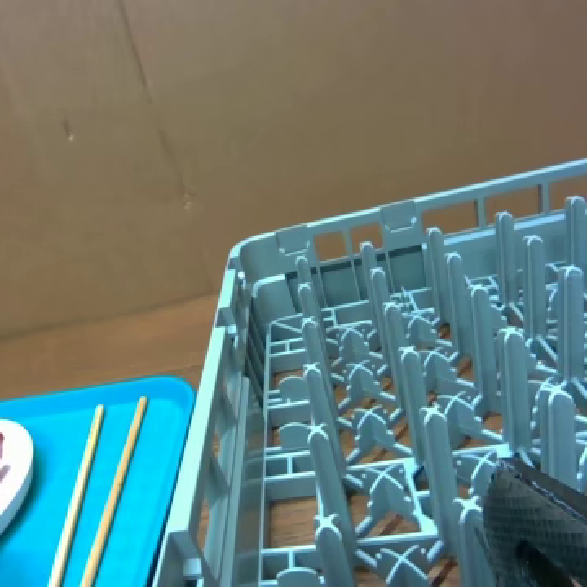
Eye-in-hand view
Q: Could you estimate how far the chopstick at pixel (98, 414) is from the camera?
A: Approximately 460 mm
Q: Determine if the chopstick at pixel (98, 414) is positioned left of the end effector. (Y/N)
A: Y
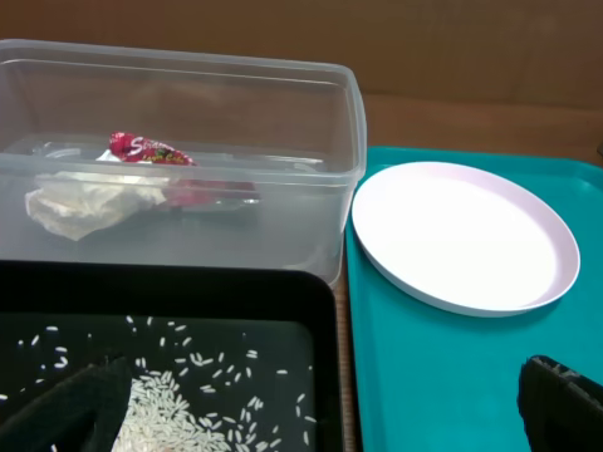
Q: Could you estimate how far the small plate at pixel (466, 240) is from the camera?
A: Approximately 351 mm
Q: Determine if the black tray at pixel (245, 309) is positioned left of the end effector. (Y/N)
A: Y
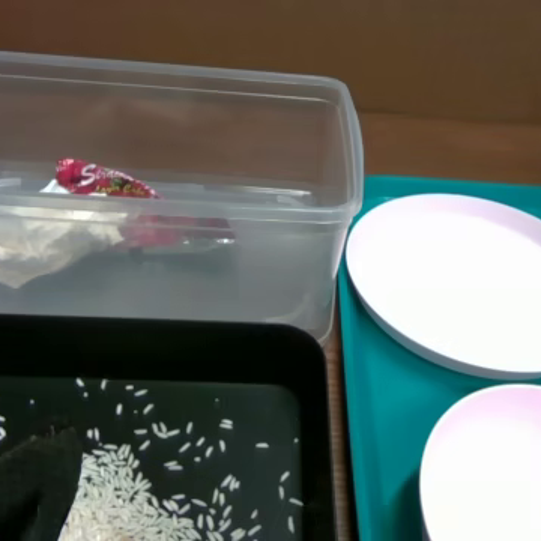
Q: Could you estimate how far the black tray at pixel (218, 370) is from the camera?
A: Approximately 269 mm
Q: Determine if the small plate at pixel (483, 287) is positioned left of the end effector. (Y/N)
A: N
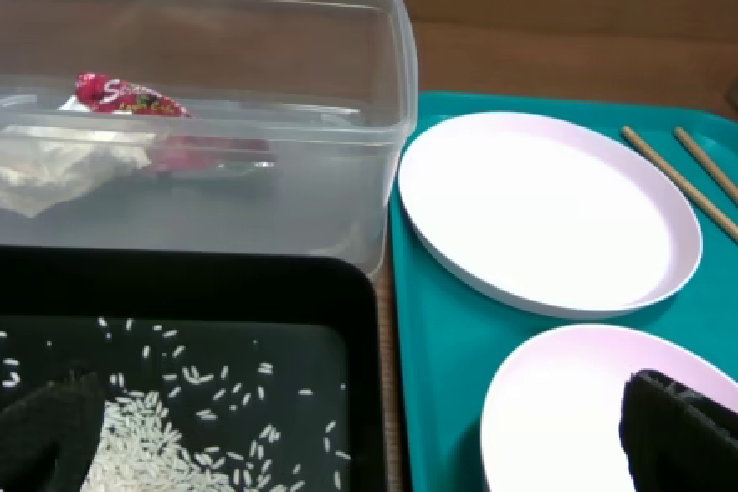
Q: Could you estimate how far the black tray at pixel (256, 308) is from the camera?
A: Approximately 269 mm
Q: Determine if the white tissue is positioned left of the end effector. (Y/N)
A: Y
